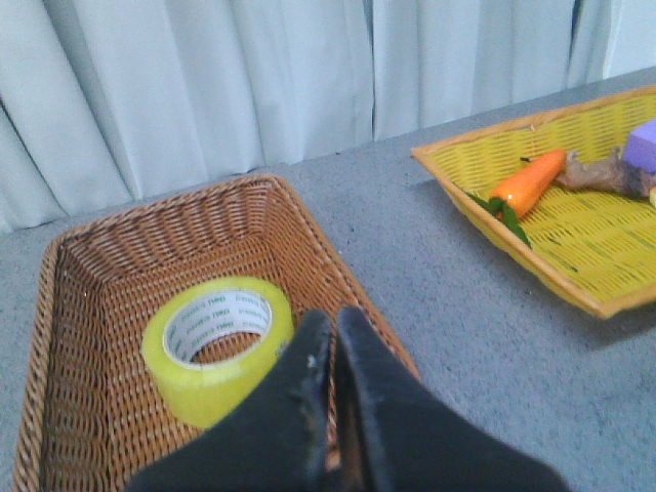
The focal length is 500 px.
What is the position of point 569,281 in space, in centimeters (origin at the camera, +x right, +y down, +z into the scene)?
(17.7, 4.1, 37.5)

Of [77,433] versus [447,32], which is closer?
[77,433]

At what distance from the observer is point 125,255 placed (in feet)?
1.684

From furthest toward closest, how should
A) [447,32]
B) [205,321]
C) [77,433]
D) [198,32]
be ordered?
[447,32], [198,32], [205,321], [77,433]

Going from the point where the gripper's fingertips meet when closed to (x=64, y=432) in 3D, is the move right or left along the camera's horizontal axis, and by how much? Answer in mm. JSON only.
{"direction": "left", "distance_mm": 174}

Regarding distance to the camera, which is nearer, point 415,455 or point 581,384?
point 415,455

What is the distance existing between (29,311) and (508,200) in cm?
48.7

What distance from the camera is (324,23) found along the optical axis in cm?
59.5

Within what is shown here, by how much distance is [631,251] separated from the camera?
0.479 meters

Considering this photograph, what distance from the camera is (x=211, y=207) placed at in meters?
0.530

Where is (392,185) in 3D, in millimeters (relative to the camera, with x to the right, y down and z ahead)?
(79, -51, 632)

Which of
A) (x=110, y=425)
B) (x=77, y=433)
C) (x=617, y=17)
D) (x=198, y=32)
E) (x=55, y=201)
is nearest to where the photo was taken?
(x=77, y=433)

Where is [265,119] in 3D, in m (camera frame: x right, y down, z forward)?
(-0.084, -0.142, 0.675)

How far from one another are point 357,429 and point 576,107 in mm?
624

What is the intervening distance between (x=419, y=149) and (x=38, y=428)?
431mm

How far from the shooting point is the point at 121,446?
359 mm

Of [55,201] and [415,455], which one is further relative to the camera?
[55,201]

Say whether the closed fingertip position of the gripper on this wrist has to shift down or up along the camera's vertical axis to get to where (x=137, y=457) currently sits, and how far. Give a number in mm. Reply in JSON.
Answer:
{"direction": "down", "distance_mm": 127}

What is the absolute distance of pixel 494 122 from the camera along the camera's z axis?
2.456 ft

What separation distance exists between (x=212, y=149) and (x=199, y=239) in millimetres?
167

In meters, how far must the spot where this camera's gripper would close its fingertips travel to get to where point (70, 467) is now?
0.287

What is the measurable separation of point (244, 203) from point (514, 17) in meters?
0.474

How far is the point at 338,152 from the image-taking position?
718 millimetres

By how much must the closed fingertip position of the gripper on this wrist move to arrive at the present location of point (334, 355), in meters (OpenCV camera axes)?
(0.002, -0.008, -0.017)

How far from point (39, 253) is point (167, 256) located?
170 millimetres

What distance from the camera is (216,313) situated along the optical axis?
0.416 meters

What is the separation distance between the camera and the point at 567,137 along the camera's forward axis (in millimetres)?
597
